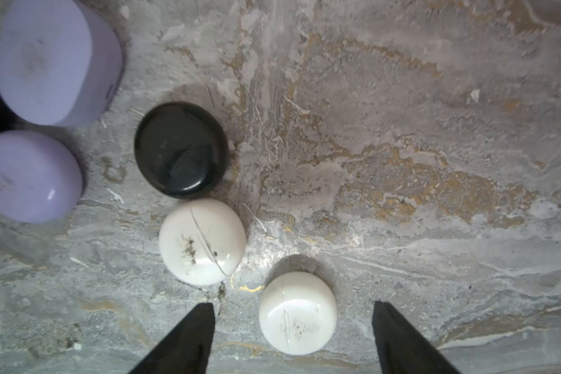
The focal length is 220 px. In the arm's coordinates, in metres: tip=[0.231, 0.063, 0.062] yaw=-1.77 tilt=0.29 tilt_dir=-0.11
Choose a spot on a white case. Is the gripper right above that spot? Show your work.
White case: pixel (296, 313)
Going straight down, the gripper lands at: (299, 255)
Gap right in the image ~ -0.001 m
Gap up in the image ~ -0.026 m
Image right, in the arm's axes = (cos(yaw), sin(yaw)) = (cos(-1.77), sin(-1.77)) = (-0.198, -0.980)
Image up, in the arm's axes = (-sin(yaw), cos(yaw)) = (0.980, -0.198)
Move = gap right * image right + gap up * image up = -0.001 * (-0.198, -0.980) + (-0.026) * (0.980, -0.198) = (-0.025, 0.006) m
Target = tip + move = (0.231, 0.063) + (-0.025, 0.006) = (0.206, 0.069) m
Length of the move = sqrt((-0.025)**2 + 0.006**2) = 0.026 m
Lined up (within 0.02 m)? 0.026 >= 0.02, so no
